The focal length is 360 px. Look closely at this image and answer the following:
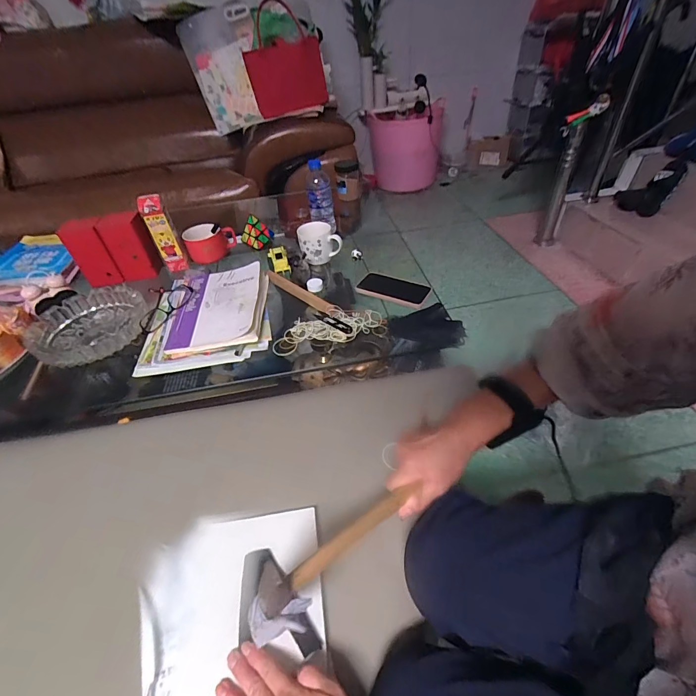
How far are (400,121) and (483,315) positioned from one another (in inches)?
62.79

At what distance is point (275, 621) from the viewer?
12.54 inches

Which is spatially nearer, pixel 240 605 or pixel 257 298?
pixel 240 605

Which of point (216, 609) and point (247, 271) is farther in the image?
point (247, 271)

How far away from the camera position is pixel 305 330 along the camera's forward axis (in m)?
0.71

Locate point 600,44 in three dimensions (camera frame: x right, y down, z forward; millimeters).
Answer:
(865, -1040, 1243)

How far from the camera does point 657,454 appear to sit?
0.92m

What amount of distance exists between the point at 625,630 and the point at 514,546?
4.08 inches

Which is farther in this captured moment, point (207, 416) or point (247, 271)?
point (247, 271)

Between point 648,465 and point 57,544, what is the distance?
1.28 meters

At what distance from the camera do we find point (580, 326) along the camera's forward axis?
36.7 cm

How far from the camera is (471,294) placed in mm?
1437

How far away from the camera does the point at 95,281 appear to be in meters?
0.91

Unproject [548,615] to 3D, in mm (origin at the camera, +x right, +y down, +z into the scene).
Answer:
(188, 251, 341)

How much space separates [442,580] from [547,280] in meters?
1.39

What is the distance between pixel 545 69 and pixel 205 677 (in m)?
2.73

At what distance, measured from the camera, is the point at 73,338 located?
0.75 meters

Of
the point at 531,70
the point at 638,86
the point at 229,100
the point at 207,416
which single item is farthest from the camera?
the point at 531,70

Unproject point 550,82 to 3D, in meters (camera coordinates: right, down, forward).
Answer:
(1.155, -1.517, 2.070)

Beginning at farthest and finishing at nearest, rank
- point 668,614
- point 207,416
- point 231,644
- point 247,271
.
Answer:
1. point 247,271
2. point 207,416
3. point 231,644
4. point 668,614

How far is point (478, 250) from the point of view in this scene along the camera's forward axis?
169.3 cm

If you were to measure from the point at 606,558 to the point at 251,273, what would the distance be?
76.0 centimetres

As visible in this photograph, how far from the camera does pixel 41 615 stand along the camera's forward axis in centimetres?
52.2
